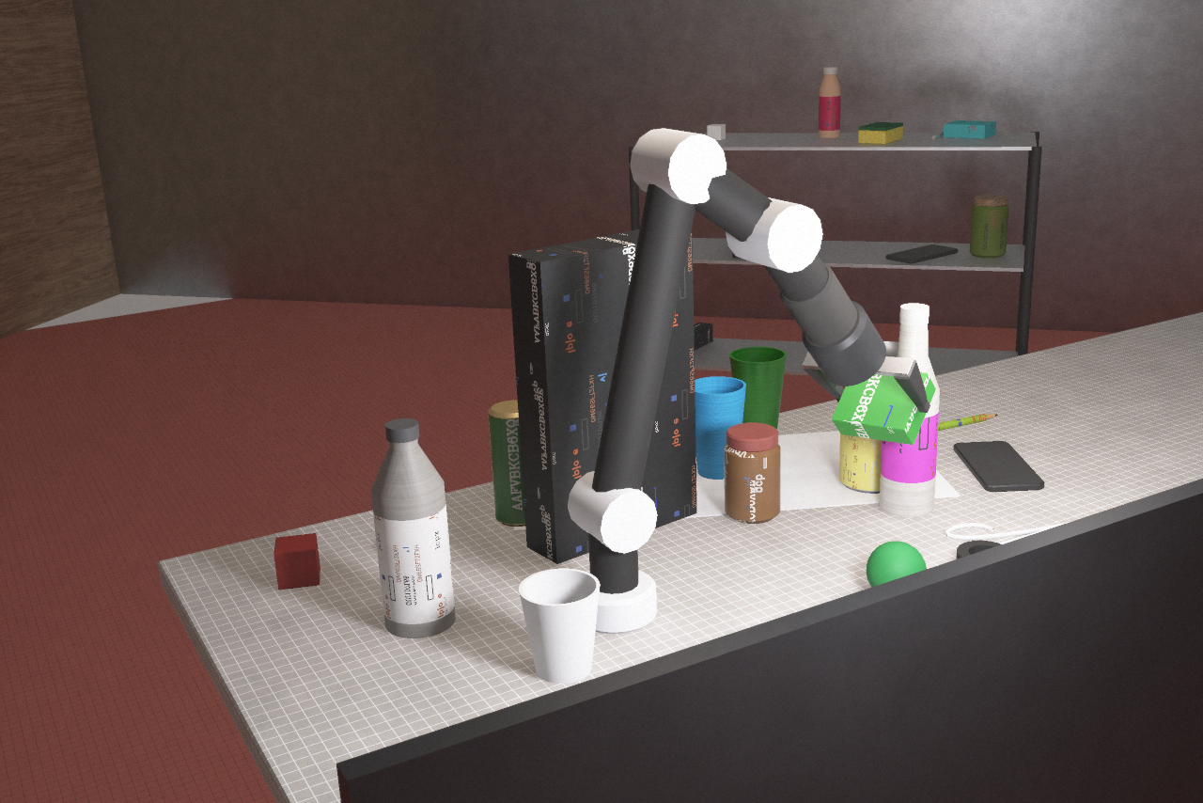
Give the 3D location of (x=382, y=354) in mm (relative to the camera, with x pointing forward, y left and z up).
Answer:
(4754, 817, 178)

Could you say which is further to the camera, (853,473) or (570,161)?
(570,161)

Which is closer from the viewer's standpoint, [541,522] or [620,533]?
[620,533]

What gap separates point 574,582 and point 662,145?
0.391m

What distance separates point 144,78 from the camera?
17.986 ft

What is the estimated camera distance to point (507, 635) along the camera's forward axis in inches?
46.80

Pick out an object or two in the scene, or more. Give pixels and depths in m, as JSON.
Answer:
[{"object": "box", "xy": [576, 379], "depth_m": 1.281}, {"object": "pen", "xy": [964, 421], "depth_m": 1.667}]

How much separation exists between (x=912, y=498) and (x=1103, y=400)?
508mm

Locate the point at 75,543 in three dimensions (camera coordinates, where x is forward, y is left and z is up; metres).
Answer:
(3.220, 1.332, -0.361)

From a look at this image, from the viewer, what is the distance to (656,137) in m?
1.111

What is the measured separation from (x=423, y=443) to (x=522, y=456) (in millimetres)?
2531

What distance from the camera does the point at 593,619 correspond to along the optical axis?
1.095 m

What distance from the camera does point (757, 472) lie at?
4.510ft

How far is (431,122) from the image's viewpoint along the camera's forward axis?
516.0cm

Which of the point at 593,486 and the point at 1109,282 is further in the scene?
the point at 1109,282

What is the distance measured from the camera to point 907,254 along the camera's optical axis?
2659 mm

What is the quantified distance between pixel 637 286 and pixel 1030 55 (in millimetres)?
3781

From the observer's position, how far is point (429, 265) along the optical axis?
211.29 inches
